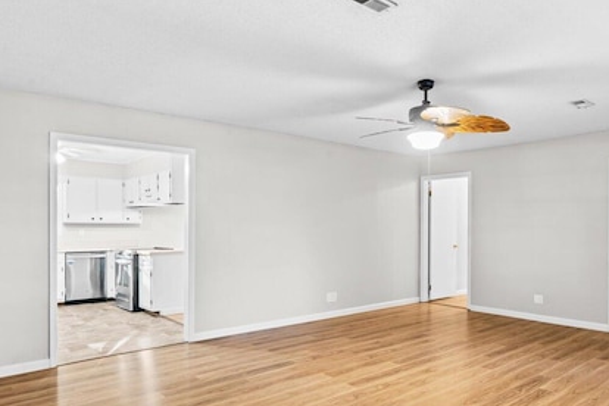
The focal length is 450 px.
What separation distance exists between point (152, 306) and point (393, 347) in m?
3.81

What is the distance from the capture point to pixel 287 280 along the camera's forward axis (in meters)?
5.99

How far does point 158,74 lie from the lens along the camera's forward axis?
12.7ft

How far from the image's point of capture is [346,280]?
21.7 ft

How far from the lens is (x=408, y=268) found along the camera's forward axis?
7.47 m

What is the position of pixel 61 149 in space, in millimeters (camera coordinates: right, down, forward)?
(-3796, -824, 7509)

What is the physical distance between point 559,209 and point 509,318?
168 centimetres

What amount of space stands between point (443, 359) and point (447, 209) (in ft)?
13.7

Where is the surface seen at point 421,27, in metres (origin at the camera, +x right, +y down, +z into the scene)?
(0.73, -1.08, 2.80)

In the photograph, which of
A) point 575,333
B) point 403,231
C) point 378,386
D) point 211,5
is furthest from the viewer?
point 403,231

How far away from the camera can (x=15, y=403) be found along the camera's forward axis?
11.3 ft

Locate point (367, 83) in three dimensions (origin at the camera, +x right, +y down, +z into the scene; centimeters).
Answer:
(55, -102, 390)

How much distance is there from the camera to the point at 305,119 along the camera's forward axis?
5308mm

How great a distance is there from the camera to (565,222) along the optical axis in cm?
581

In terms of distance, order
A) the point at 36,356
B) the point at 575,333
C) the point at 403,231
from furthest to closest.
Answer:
the point at 403,231 > the point at 575,333 > the point at 36,356

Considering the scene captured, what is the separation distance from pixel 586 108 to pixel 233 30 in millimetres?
3665

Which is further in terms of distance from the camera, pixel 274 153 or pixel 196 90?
pixel 274 153

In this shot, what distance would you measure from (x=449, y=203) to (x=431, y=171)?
34.4 inches

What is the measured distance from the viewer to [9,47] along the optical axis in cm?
338

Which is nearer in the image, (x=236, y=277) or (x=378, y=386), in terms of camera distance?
(x=378, y=386)

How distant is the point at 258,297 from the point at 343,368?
6.21 ft

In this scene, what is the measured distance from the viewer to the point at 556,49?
10.0ft

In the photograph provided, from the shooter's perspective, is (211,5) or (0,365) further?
(0,365)
